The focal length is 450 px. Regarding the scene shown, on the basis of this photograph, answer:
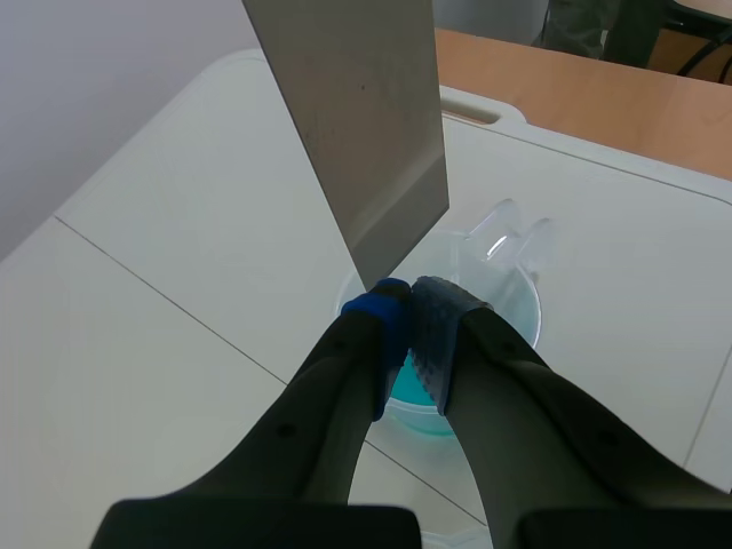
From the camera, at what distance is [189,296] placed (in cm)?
34.9

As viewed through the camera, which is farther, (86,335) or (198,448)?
(86,335)

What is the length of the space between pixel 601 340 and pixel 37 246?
0.474 m

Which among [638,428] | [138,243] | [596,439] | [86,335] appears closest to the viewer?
[596,439]

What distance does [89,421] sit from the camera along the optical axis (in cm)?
31.4

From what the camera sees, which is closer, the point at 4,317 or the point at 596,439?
the point at 596,439

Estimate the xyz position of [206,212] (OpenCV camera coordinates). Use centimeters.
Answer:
(-14.2, -6.2, 39.0)

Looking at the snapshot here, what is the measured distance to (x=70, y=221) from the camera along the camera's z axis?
421mm

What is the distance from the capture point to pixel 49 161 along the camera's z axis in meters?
0.523

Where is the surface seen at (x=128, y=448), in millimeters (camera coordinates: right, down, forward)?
(-161, 111, 298)

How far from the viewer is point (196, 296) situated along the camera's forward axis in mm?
348

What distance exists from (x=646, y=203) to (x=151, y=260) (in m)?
0.381

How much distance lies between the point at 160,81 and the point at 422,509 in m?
0.601

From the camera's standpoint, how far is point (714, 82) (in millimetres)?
626

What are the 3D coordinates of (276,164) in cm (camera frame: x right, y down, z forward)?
(-8.4, -10.6, 40.1)

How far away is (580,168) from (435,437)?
22.2 cm

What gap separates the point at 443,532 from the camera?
236 millimetres

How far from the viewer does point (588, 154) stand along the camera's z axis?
336mm

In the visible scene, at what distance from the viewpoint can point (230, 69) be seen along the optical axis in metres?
0.486

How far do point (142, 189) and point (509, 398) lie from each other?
0.430 meters

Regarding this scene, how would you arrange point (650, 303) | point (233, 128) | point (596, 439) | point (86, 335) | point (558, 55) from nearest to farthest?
point (596, 439), point (650, 303), point (86, 335), point (233, 128), point (558, 55)

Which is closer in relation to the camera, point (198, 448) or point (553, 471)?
point (553, 471)

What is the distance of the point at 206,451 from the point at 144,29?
52.3cm
